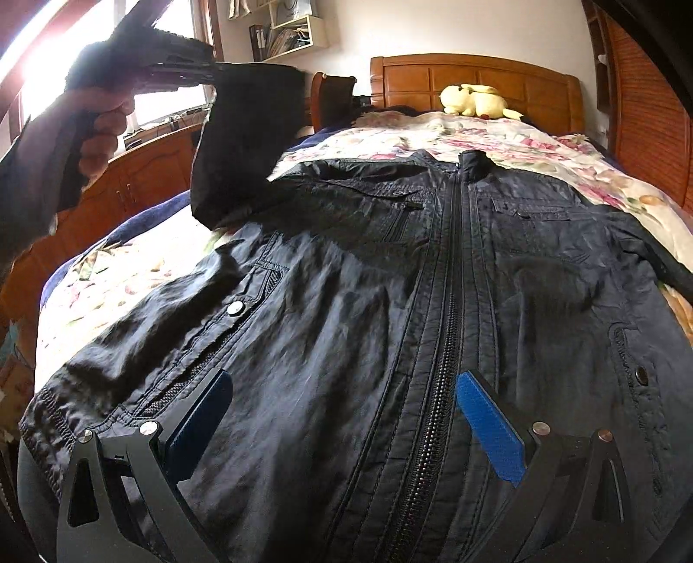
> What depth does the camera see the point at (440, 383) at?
13.4 centimetres
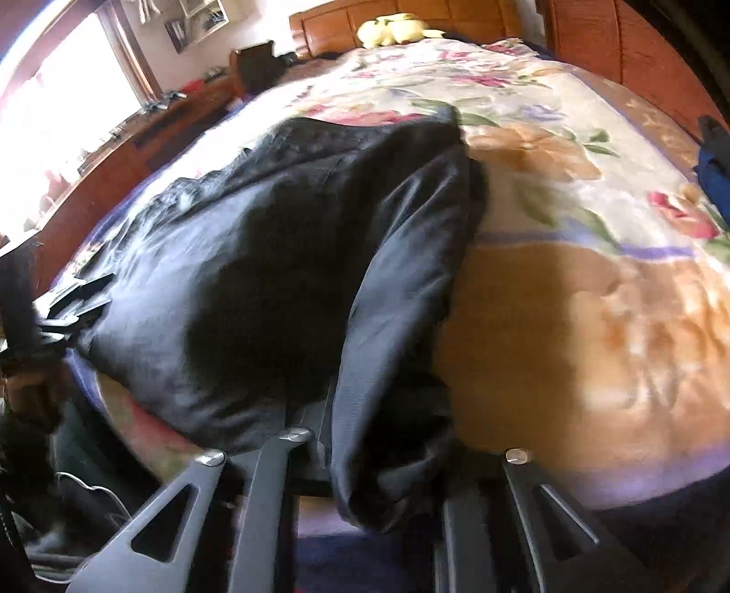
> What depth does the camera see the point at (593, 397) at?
12.3 centimetres
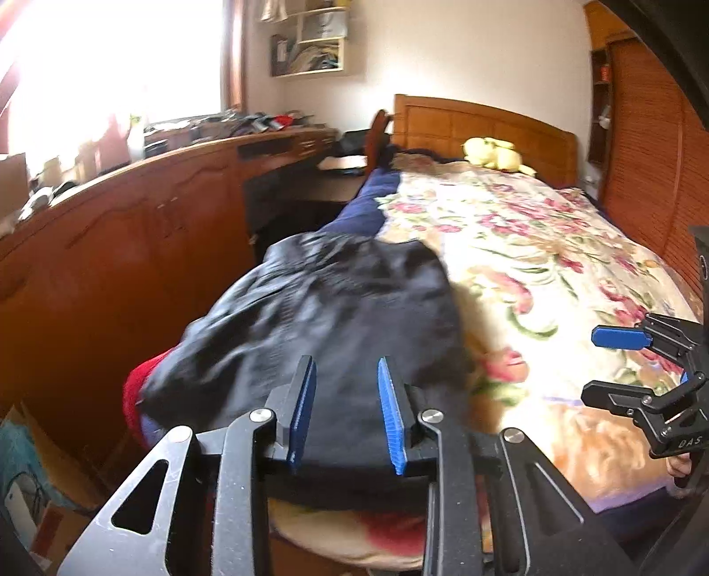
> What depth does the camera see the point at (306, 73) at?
140.0 centimetres
